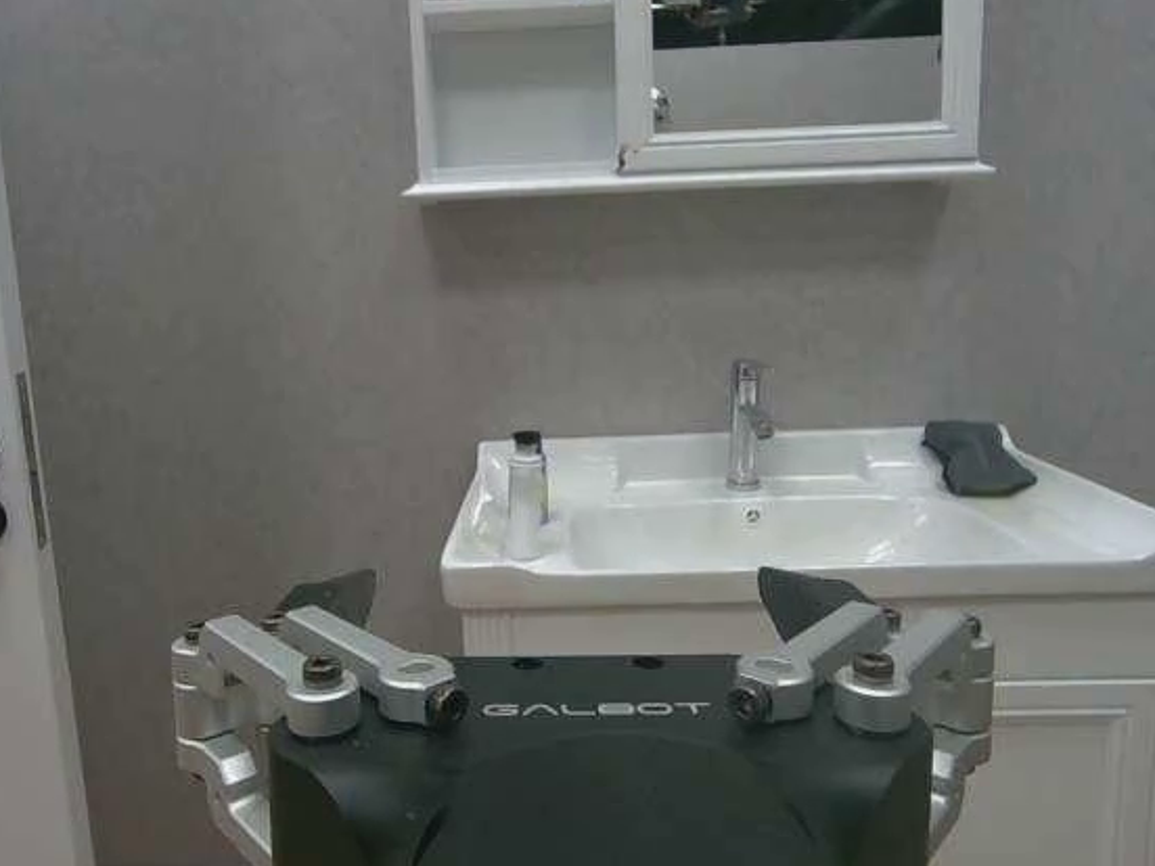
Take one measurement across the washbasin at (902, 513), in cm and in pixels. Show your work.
Real span ≈ 78.7 cm
Endpoints: (455, 525), (1150, 507)
Apparent span = √((1150 − 455)² + (525 − 507)²) = 695 px
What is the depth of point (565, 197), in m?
1.210
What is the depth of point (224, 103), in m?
1.210
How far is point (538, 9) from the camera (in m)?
1.100
